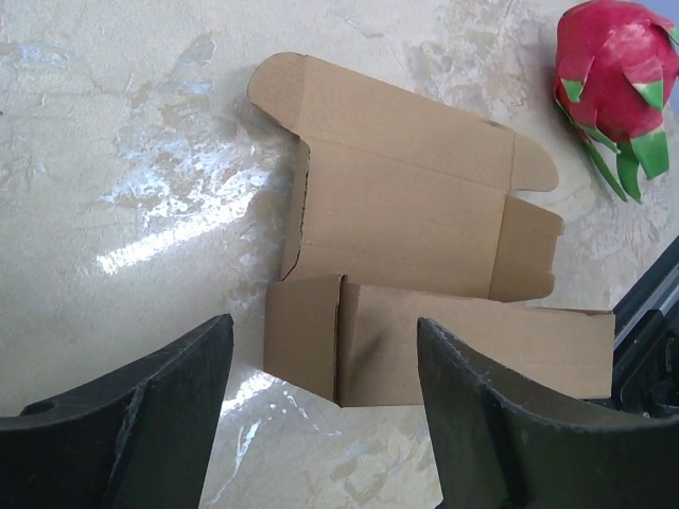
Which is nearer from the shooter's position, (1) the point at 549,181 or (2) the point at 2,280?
(2) the point at 2,280

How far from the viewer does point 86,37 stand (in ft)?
0.702

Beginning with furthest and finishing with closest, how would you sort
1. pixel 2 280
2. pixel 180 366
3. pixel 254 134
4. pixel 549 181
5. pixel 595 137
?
1. pixel 595 137
2. pixel 549 181
3. pixel 254 134
4. pixel 2 280
5. pixel 180 366

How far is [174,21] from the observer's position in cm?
23.6

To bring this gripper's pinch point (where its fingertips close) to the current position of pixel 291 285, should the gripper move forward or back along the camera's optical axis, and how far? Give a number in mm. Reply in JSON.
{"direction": "forward", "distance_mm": 60}

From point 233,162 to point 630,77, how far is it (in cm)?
31.7

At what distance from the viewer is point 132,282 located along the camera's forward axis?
0.689 ft

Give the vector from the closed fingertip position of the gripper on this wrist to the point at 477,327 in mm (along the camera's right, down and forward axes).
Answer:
(68, 7, 40)

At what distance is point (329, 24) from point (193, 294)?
20.6 cm

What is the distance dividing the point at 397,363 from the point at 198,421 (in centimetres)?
8.2

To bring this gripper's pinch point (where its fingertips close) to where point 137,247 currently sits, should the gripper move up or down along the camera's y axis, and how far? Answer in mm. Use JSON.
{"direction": "up", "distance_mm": 30}

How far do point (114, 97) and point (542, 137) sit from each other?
0.350 metres

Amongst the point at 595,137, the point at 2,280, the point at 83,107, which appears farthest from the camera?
the point at 595,137

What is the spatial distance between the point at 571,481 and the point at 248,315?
20.0cm

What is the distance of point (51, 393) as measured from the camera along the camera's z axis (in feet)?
0.619

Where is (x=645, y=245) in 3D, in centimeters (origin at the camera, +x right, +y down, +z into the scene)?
(32.6, -1.4, 44.5)

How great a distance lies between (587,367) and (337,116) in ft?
0.677

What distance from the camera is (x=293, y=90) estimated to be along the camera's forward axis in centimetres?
24.6

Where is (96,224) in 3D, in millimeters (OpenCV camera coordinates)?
(-126, -17, 205)

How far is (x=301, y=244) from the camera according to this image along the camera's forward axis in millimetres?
243

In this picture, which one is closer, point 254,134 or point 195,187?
point 195,187

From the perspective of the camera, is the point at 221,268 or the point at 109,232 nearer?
the point at 109,232

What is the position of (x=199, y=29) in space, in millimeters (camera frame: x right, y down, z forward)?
(-87, -136, 243)

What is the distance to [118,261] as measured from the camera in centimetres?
20.8

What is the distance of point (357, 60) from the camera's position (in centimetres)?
29.4

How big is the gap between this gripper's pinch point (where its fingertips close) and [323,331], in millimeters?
22

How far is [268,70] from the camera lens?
0.239 meters
